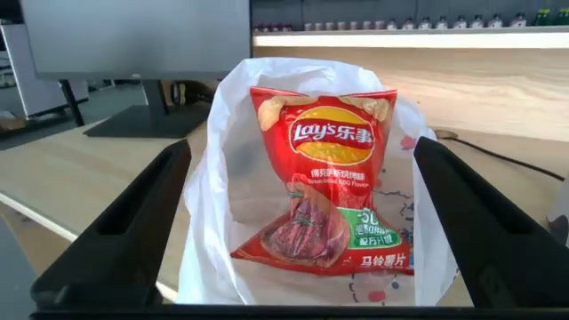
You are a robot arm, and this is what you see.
**Question:** How far apart are point 378,156 and point 492,103 in real space, point to point? I need it in cm.
**Answer:** Around 35.5 cm.

**Question:** Point to the shopping bag, then give the depth in cm.
**Answer:** 222,204, 23.2 cm

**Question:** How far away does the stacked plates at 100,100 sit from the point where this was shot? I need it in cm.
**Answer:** I don't see the stacked plates anywhere in the frame.

**Question:** Depth comparison between point 430,294 and point 129,268: which is farther?
**Answer:** Point 430,294, it's more distant.

**Question:** At which pixel can you see the crisps, and how far away, in cm?
**Answer:** 334,186, 23.5 cm

